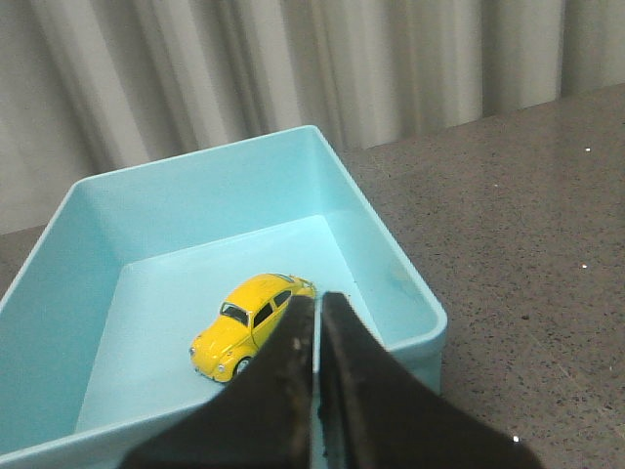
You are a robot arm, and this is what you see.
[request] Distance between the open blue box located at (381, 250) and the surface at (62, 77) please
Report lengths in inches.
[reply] 19.6 inches
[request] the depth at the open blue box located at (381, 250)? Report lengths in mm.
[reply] 306 millimetres
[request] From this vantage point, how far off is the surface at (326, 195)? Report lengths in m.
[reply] 0.476 metres
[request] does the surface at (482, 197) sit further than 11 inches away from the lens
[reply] Yes
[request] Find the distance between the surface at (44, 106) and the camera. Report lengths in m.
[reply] 0.585 metres
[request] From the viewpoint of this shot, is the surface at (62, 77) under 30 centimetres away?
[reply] No
